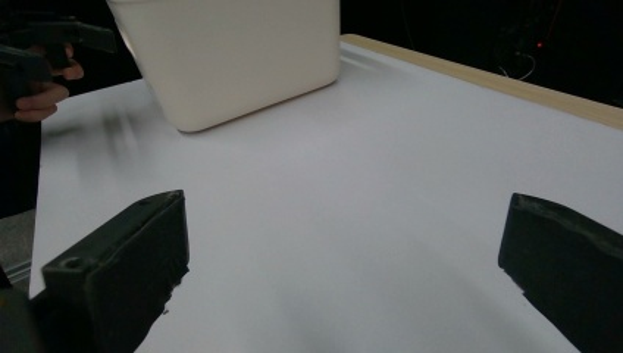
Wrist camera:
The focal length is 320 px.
the point at (x=607, y=163) camera depth: 26.6 centimeters
depth reading for the point at (x=297, y=102): 42.6 centimeters
the point at (x=619, y=202) camera distance: 23.3 centimeters
est. distance the point at (x=244, y=49) to the point at (x=607, y=163): 36.0 centimeters
the point at (x=301, y=63) distance from lens: 40.5 centimeters
